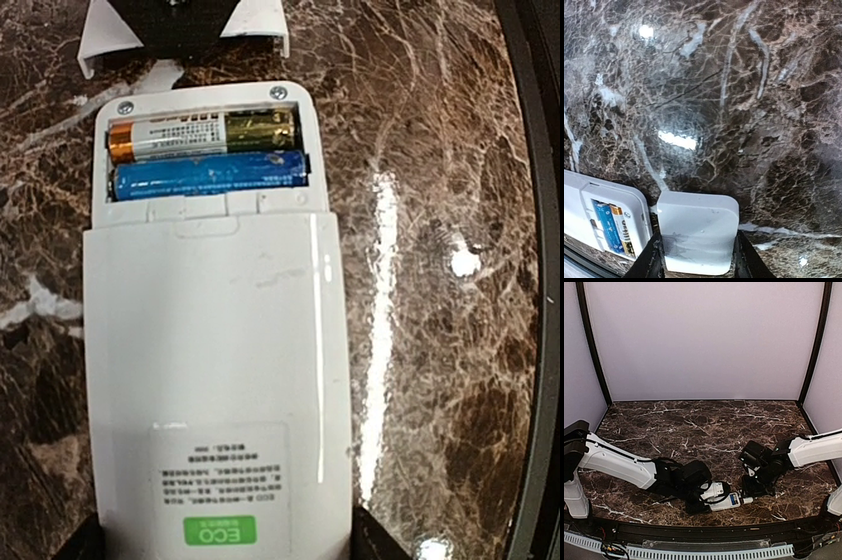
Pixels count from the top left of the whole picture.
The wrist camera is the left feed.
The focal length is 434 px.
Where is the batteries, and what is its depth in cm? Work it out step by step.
Location: (211, 177)
Opposite edges: (111, 183), (305, 166)
Apparent size = √((305 - 111)² + (183 - 166)²) = 195 px
True size ≈ 4.3 cm
Depth = focal length · true size / apparent size = 434 · 4.3 / 195 = 9.6 cm
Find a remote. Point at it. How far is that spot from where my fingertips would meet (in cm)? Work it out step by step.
Where the fingertips would meet: at (229, 533), depth ≈ 9.2 cm
Remote: at (217, 379), depth ≈ 8.4 cm
Ahead = object depth - fingertip depth = 8.4 - 9.2 = -0.8 cm
Right of the fingertips ≈ -0.3 cm
Down from the fingertips ≈ -3.9 cm
Total distance = √(ahead² + right² + down²) = √((-0.8)² + (-0.3)² + (-3.9)²) = 4.0 cm
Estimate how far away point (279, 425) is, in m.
0.082
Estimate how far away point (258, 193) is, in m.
0.089
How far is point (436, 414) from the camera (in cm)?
9.7
